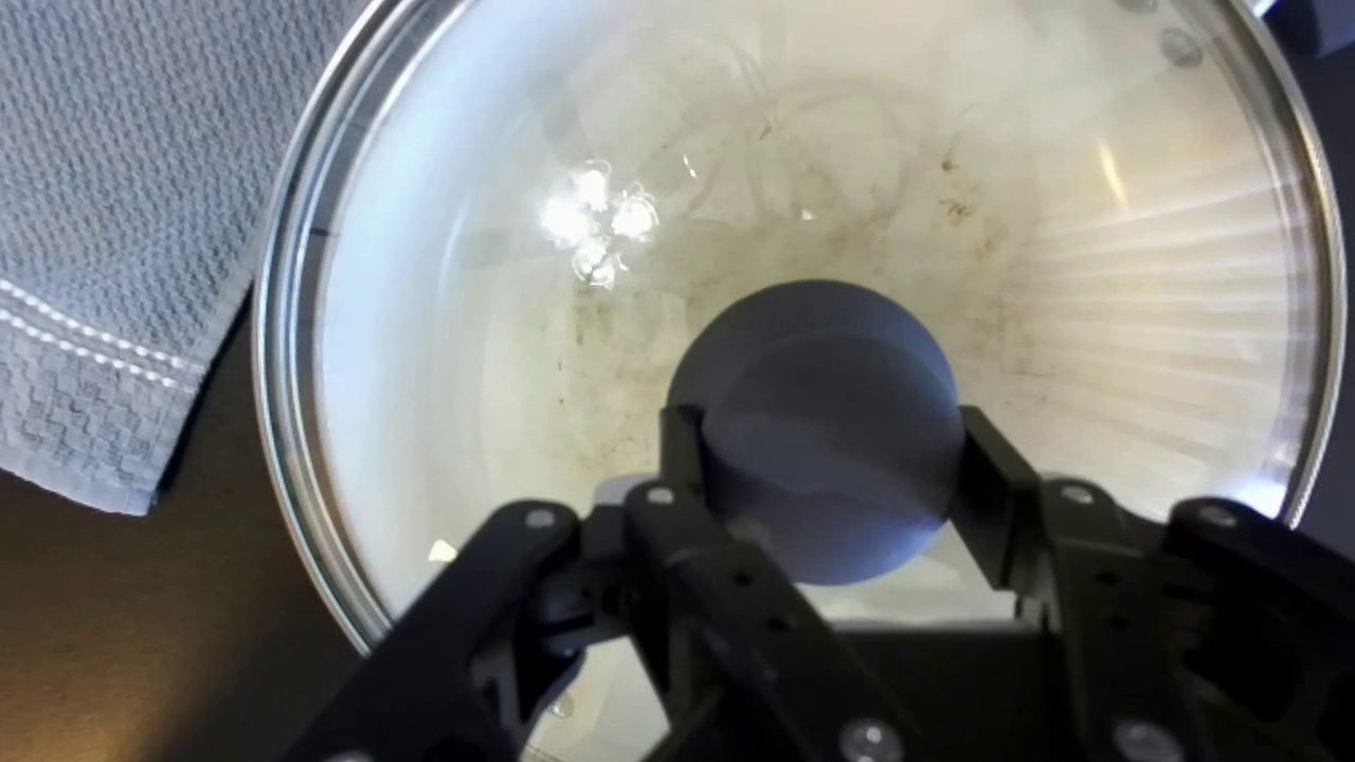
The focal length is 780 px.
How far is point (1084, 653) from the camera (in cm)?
8.3
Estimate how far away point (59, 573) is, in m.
0.287
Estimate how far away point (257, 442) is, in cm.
28.1
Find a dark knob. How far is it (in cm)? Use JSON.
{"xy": [815, 319], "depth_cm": 15.7}
